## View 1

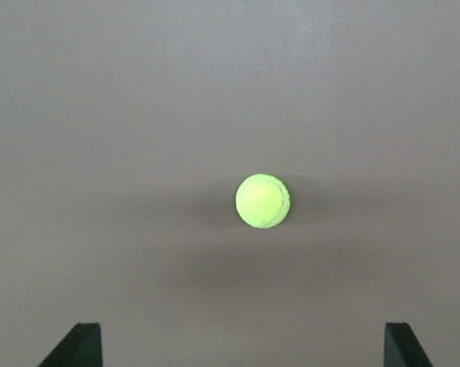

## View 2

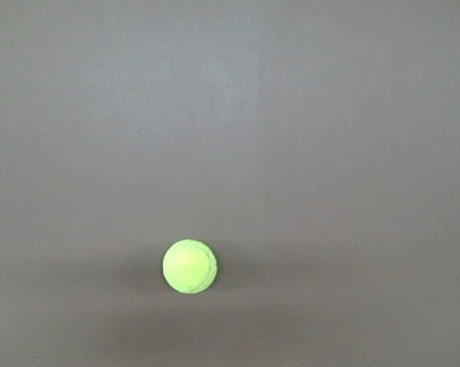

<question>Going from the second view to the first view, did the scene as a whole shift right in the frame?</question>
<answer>yes</answer>
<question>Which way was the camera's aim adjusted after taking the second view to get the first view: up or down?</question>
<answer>down</answer>
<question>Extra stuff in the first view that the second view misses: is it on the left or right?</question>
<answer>left</answer>
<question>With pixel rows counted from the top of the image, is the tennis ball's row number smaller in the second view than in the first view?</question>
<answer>no</answer>
